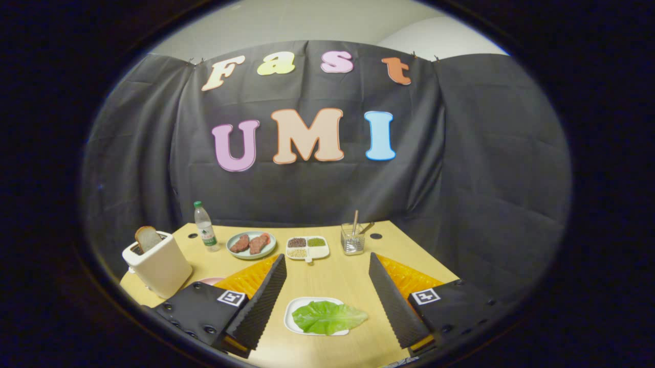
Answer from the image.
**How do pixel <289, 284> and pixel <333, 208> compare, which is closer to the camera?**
The closer one is pixel <289, 284>.

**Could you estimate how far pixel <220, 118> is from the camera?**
Roughly 29.9 inches.

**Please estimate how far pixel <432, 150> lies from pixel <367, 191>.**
They're about 20.1 inches apart.

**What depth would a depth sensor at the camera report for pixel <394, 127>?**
The depth is 33.9 inches.

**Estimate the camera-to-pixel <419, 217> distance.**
Approximately 37.3 inches.

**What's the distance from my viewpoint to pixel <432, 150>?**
Looks like 34.2 inches.

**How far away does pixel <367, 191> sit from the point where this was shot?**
It's 36.3 inches away.

